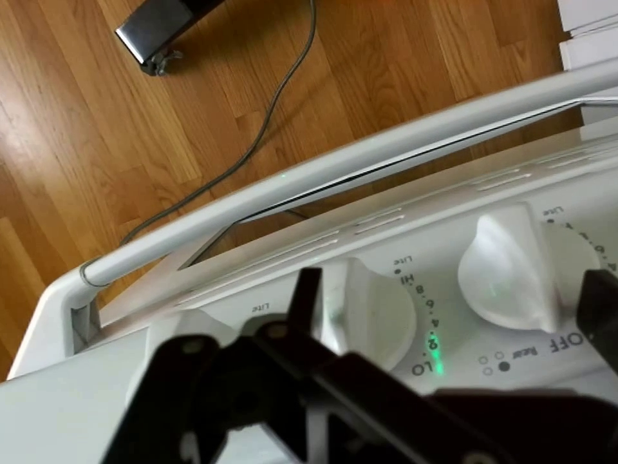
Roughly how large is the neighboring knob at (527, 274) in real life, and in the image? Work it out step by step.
Real size ≈ 4.4 cm
Edges: (473, 241), (576, 304)
Apparent size = sqrt((576 - 473)^2 + (304 - 241)^2) = 121 px
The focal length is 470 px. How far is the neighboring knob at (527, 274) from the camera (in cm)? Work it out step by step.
Depth = focal length * real size / apparent size = 470 * 4.4 / 121 = 17.1 cm
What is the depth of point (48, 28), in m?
1.00
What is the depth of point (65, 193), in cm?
109.1
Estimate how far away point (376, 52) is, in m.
0.99
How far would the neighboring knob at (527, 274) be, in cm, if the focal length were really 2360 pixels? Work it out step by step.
Depth = focal length * real size / apparent size = 2360 * 4.4 / 121 = 85.8 cm
